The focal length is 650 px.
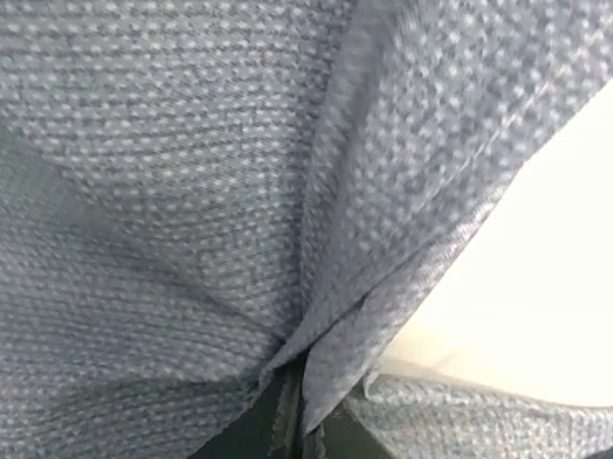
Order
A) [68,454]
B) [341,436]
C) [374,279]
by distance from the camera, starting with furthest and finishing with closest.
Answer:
1. [68,454]
2. [374,279]
3. [341,436]

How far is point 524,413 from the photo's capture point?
156 mm

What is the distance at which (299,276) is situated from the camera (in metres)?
0.133

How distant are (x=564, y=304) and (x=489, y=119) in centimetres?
6.4

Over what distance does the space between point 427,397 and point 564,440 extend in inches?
1.77

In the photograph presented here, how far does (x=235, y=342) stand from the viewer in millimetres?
138

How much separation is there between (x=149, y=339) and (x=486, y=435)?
3.26 inches

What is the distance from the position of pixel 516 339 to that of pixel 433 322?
0.078 feet

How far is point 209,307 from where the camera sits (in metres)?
0.138

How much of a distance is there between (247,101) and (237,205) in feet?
0.065

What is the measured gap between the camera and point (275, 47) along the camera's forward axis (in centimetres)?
12.0

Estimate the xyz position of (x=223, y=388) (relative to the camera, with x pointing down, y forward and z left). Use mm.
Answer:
(35, 140, 18)

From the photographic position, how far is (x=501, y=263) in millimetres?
141

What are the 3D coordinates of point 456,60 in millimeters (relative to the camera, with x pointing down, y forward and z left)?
(-27, 105, -24)

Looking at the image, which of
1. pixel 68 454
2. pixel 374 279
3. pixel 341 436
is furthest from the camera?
pixel 68 454

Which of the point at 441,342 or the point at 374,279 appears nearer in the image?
the point at 374,279

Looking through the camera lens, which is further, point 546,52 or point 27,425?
point 27,425

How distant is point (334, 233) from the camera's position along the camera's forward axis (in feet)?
0.393

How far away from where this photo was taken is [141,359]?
0.458 ft

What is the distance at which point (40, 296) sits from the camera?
0.141 m

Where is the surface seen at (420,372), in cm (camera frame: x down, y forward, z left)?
(3.3, 14.8, -2.7)

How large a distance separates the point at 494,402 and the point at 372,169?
75 millimetres

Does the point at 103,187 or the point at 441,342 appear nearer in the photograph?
the point at 103,187
